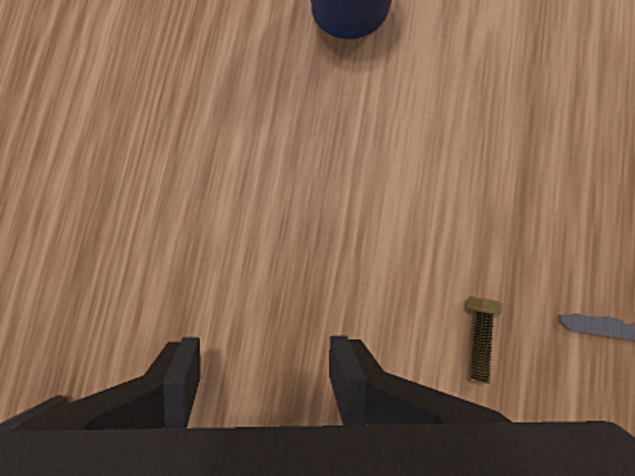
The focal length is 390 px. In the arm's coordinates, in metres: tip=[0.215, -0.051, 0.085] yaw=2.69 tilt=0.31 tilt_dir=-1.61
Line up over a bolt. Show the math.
Bolt: pixel (483, 337)
Where the gripper would land: (272, 341)
Gap right in the image ~ 0.069 m
Gap up in the image ~ 0.005 m
Image right, in the arm's axes = (cos(yaw), sin(yaw)) = (cos(2.69), sin(2.69)) = (-0.900, 0.436)
Image up, in the arm's axes = (-sin(yaw), cos(yaw)) = (-0.436, -0.900)
Move = gap right * image right + gap up * image up = 0.069 * (-0.900, 0.436) + 0.005 * (-0.436, -0.900) = (-0.064, 0.026) m
Target = tip + move = (0.215, -0.051) + (-0.064, 0.026) = (0.151, -0.025) m
Distance to move = sqrt((-0.064)**2 + 0.026**2) = 0.069 m
Already lined up (within 0.02 m)? 0.069 >= 0.02, so no
